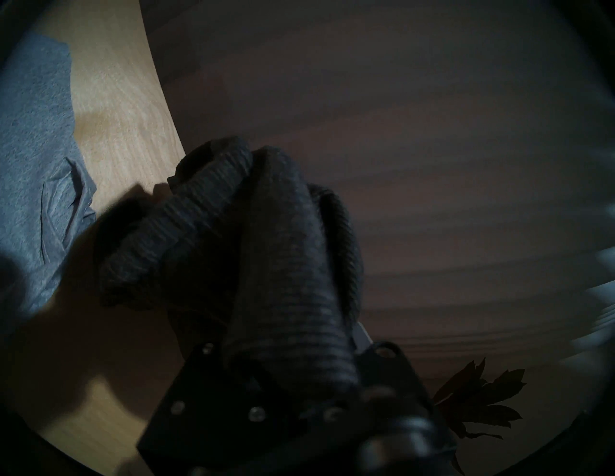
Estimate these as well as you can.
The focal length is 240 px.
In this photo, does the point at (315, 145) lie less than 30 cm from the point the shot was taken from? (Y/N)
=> N
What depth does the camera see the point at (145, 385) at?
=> 18.4 cm
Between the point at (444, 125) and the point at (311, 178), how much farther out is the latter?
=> 17.3 cm
